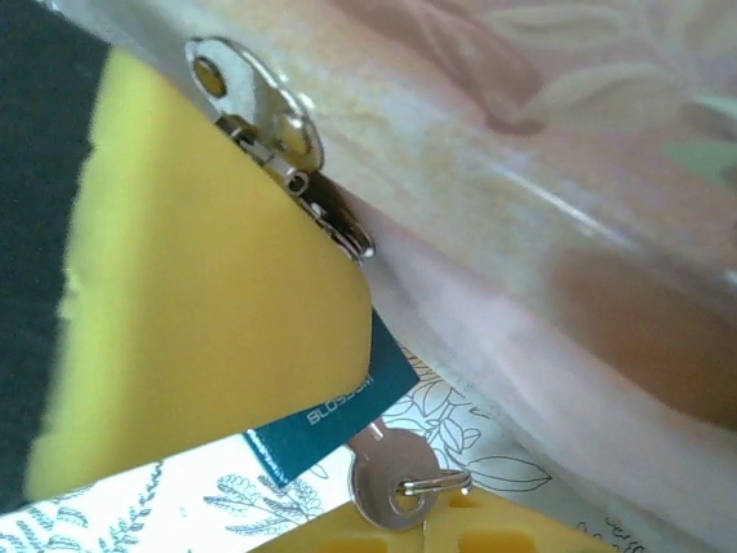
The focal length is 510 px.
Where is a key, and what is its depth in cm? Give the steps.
Location: (391, 485)
Edges: (393, 429), (397, 528)
Span in the image = sqrt((397 - 393)^2 + (528 - 429)^2) = 99 px
Actual span ≈ 1.4 cm
Depth = focal length * actual span / span in the image = 510 * 1.4 / 99 = 7.2 cm
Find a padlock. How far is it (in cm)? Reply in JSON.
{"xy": [325, 419], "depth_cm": 6.4}
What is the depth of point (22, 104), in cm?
3.7
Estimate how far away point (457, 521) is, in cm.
7.4
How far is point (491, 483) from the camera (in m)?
0.127
